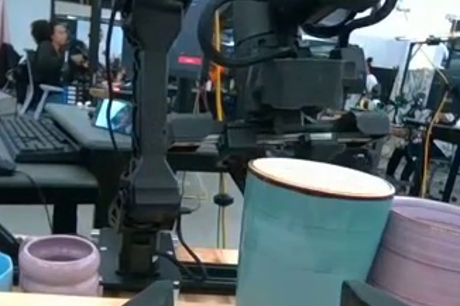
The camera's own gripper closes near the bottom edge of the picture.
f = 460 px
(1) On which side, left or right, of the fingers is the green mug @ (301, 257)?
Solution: Right.
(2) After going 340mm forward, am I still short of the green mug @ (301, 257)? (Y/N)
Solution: N.
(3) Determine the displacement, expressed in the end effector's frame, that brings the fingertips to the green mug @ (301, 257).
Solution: 40mm to the right, 65mm down and 156mm forward.
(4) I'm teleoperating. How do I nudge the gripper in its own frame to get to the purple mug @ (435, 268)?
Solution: 125mm to the right, 74mm down and 159mm forward.
